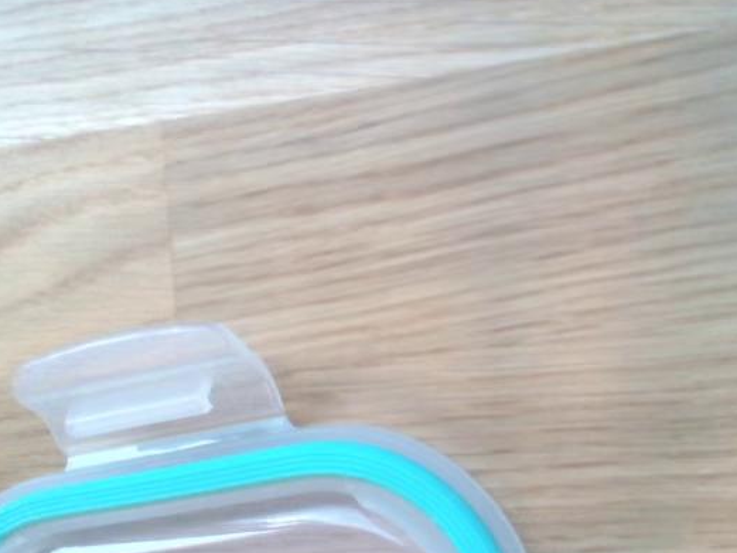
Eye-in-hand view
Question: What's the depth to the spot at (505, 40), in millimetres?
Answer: 156 millimetres

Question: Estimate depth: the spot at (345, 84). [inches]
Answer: 6.5 inches

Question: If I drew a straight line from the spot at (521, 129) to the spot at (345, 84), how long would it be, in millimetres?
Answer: 35 millimetres

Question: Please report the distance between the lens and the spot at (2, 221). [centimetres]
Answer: 18.7 centimetres

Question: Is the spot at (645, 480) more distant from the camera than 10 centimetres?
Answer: yes

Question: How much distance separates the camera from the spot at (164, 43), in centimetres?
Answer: 17.6 centimetres

